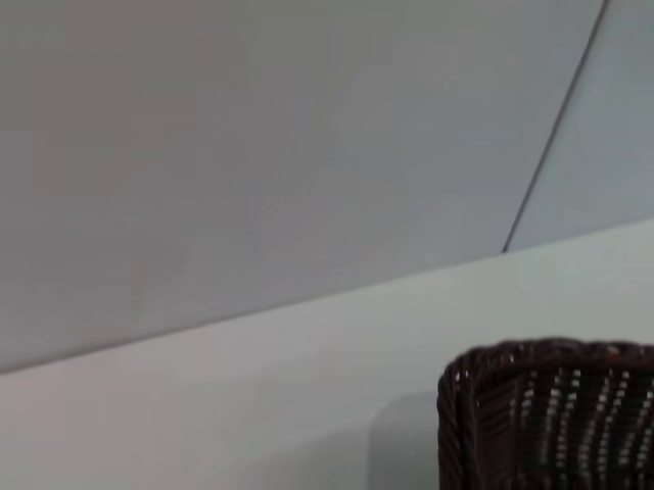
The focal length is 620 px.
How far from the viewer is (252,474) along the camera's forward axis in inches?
16.62

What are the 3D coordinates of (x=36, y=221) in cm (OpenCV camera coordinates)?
(-17.5, -1.6, 38.7)

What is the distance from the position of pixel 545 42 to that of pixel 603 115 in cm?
10.6

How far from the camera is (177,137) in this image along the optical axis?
1.234 ft

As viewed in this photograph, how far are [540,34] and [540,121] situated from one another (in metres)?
0.07

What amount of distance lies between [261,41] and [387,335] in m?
0.26

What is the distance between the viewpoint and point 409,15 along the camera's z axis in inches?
14.86

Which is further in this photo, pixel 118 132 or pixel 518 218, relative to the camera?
pixel 518 218

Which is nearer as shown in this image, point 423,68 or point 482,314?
point 423,68

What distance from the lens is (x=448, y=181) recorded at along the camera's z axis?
47.5 cm

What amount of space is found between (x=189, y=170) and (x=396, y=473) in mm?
246

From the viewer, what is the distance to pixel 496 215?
529mm

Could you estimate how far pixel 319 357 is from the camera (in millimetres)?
491

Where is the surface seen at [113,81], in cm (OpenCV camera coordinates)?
(-11.2, -9.0, 34.0)

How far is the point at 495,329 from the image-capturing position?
1.708 feet

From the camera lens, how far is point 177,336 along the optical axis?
0.50m

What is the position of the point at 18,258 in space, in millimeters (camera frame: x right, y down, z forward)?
(-193, 7, 403)

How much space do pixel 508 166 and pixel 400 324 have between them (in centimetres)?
15.4

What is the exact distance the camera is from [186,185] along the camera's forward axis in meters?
0.40

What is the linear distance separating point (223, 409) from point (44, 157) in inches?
8.37
